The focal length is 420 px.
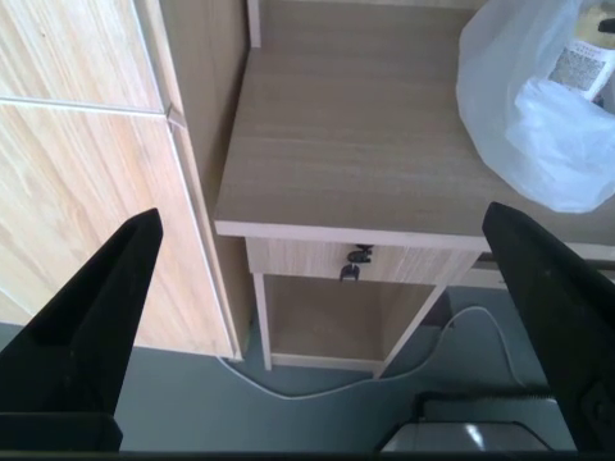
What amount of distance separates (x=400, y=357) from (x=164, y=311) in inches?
25.18

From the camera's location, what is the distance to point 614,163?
17.73 inches

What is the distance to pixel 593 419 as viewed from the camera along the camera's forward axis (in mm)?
89

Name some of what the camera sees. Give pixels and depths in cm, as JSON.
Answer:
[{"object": "bag", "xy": [565, 128], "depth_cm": 43.1}]

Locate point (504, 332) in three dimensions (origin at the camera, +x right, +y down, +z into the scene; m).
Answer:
(0.536, 0.281, 1.201)

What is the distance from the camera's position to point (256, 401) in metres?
1.051

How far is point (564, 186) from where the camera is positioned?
17.95 inches

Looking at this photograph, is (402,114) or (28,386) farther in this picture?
(402,114)

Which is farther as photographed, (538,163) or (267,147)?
(267,147)

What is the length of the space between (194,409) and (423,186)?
0.824 metres

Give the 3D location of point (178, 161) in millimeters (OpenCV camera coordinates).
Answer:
(-143, -75, 463)

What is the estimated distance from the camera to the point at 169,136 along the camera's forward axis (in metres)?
0.432

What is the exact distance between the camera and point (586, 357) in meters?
0.090

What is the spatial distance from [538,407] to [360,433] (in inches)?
17.89

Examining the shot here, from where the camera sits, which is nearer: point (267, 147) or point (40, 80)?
point (40, 80)

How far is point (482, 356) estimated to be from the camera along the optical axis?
1157 mm

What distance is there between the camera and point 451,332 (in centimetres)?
119.1

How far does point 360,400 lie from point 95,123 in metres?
0.909
